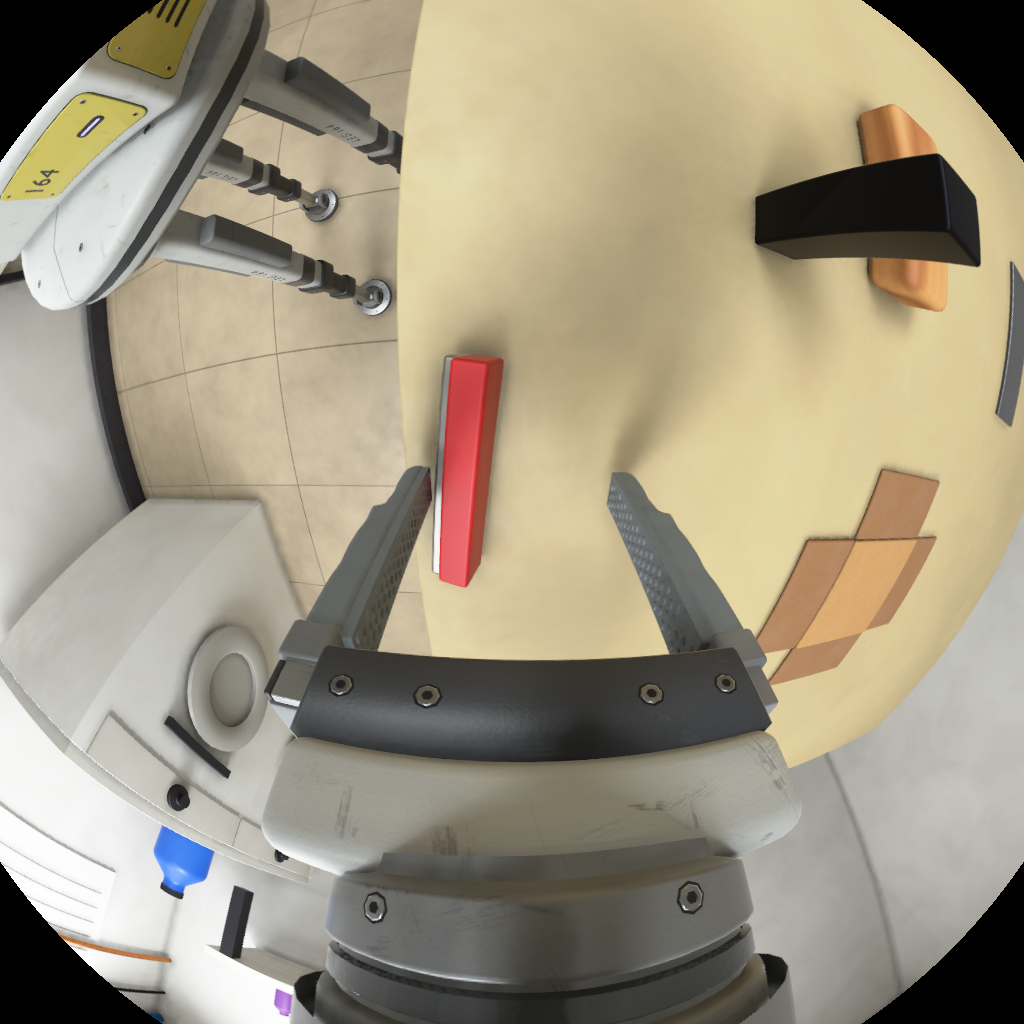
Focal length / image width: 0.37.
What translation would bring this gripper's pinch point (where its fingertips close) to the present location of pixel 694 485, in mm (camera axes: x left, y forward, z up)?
(-95, 18, 2)

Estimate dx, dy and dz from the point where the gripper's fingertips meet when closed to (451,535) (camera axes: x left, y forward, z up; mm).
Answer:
(32, 4, -23)

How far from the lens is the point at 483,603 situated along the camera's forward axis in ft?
0.740

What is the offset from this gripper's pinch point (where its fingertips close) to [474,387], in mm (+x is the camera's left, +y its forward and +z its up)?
(18, -31, 35)

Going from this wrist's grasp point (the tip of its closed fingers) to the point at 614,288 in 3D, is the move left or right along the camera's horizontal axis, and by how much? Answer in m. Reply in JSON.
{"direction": "right", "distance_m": 0.041}

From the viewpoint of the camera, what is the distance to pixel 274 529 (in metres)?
1.148

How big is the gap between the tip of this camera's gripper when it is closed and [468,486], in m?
0.025

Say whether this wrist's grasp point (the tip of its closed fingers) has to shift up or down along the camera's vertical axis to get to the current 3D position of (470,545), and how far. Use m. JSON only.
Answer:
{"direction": "down", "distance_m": 0.028}

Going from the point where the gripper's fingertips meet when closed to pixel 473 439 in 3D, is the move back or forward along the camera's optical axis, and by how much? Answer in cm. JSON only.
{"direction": "back", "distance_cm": 2.1}

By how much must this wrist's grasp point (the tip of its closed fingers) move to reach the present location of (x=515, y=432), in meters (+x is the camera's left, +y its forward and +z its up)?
(0.002, 0.005, 0.025)

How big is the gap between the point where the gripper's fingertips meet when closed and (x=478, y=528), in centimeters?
3.1

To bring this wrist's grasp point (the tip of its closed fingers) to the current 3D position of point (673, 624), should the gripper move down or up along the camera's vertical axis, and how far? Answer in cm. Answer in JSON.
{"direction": "down", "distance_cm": 4.3}

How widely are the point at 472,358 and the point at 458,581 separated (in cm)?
10.6

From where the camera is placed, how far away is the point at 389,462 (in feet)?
3.386

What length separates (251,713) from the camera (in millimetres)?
876

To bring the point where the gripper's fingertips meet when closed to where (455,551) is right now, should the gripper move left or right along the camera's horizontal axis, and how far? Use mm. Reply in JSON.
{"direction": "left", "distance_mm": 31}

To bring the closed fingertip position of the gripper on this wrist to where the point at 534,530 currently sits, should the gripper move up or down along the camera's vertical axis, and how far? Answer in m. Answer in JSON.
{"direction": "down", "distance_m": 0.022}

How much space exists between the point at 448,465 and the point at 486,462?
0.018 m

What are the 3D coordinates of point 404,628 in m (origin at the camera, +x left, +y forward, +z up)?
(0.419, 1.370, -0.455)
